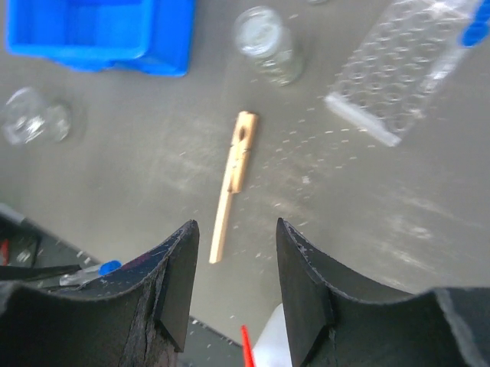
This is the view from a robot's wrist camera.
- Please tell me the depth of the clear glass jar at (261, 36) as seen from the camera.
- 24 cm
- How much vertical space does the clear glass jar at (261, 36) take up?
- 9 cm
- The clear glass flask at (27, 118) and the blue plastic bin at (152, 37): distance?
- 22 cm
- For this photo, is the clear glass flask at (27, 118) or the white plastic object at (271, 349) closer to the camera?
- the white plastic object
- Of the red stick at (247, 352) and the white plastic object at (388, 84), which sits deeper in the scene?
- the white plastic object
